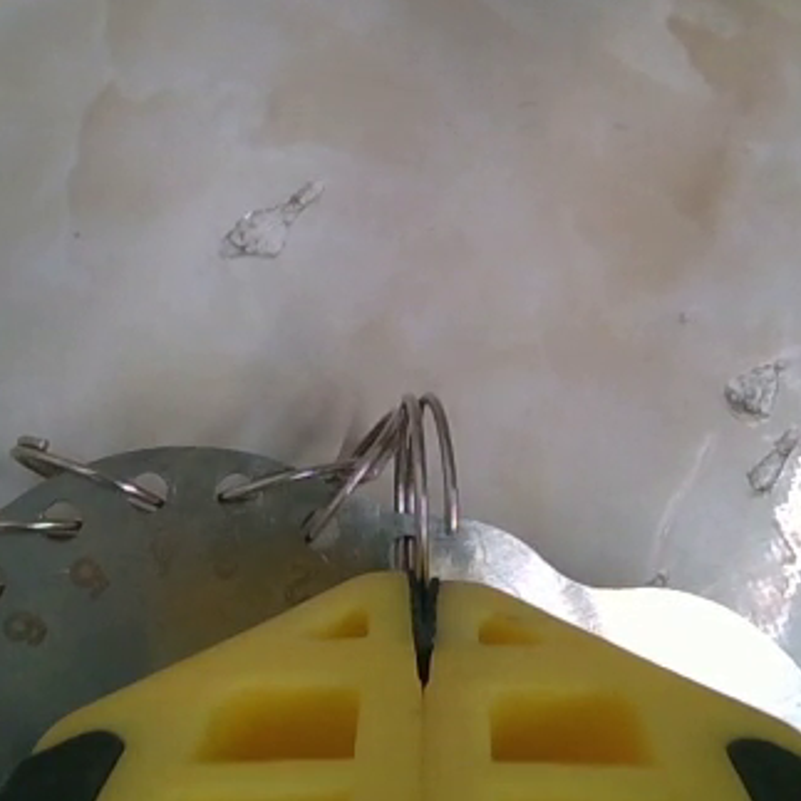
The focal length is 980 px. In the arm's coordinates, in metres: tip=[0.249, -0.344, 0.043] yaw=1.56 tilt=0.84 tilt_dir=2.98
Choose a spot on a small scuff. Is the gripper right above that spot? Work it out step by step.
Small scuff: pixel (261, 234)
Going straight down, the gripper lands at: (385, 639)
Offset right in the image: about -0.019 m
Offset up in the image: about 0.053 m
Image right, in the arm's axes = (cos(yaw), sin(yaw)) = (cos(1.56), sin(1.56)) = (0.011, 1.000)
Image up, in the arm's axes = (-sin(yaw), cos(yaw)) = (-1.000, 0.011)
Move = offset right * image right + offset up * image up = -0.019 * (0.011, 1.000) + 0.053 * (-1.000, 0.011) = (-0.053, -0.018) m
New position = tip + move = (0.249, -0.344) + (-0.053, -0.018) = (0.196, -0.362) m
Distance to move = sqrt((-0.053)^2 + (-0.018)^2) = 0.056 m
Lined up (within 0.02 m)? 0.056 >= 0.02, so no
